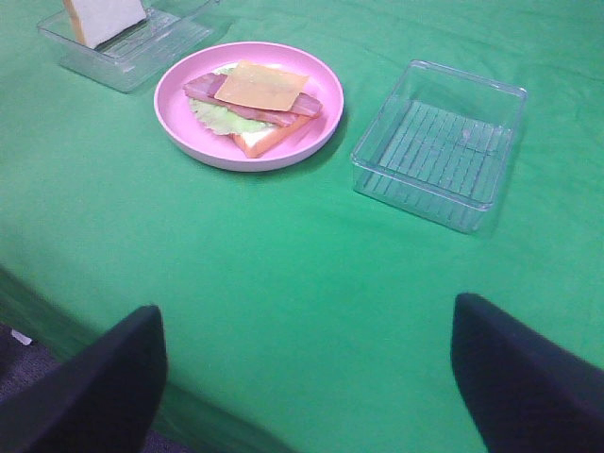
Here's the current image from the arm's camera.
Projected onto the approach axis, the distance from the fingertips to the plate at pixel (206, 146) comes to 0.39 m.
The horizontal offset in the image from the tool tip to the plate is 0.09 m to the left.
